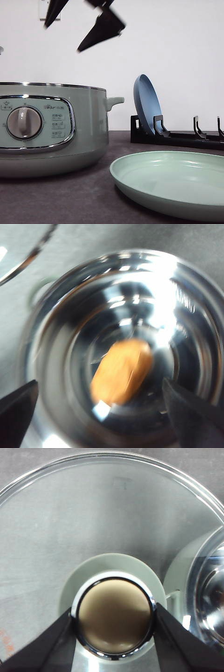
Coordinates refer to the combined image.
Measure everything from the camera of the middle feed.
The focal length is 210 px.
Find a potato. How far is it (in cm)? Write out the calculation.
Location: (122, 371)
Endpoints: (103, 401), (140, 340)
Apparent size = √((140 − 103)² + (401 − 340)²) = 71 px
Physical size ≈ 8.6 cm
Distance from the camera = focal length × physical size / apparent size = 210 × 8.6 / 71 = 25.4 cm
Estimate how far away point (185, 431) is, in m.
0.100
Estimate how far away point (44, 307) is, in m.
0.272
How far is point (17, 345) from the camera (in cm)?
42.4
